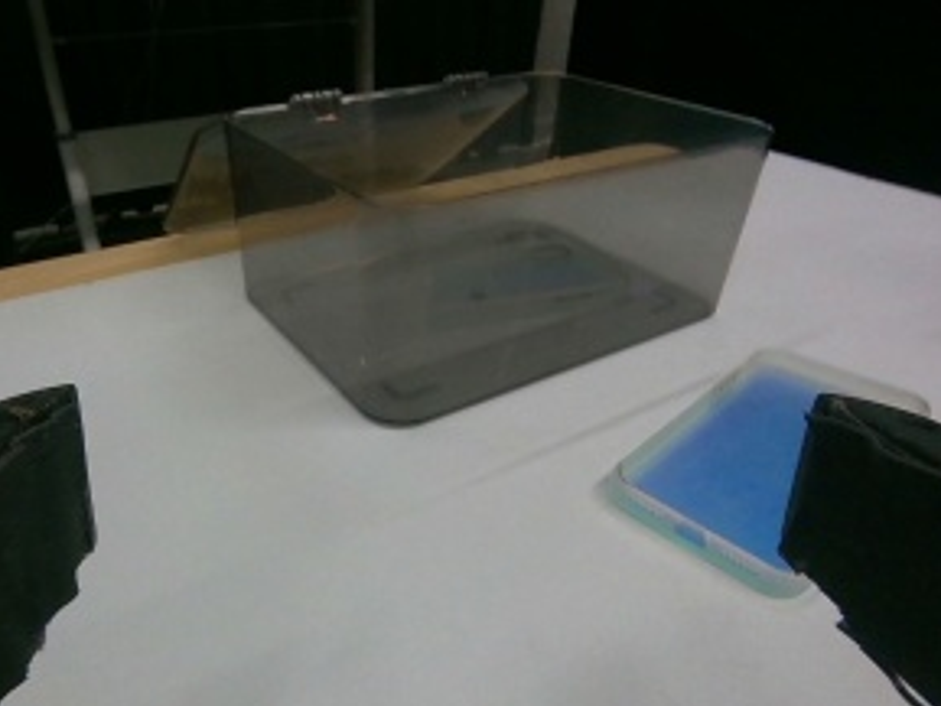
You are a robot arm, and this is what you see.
Width across the box at pixel x=490, y=219, please.
A: 17.3 cm
B: 37.4 cm
C: 25.4 cm
D: 54.9 cm
-> C
How far back from the lens is the box at pixel x=490, y=219?
A: 26.7 cm
B: 52.6 cm
-> A
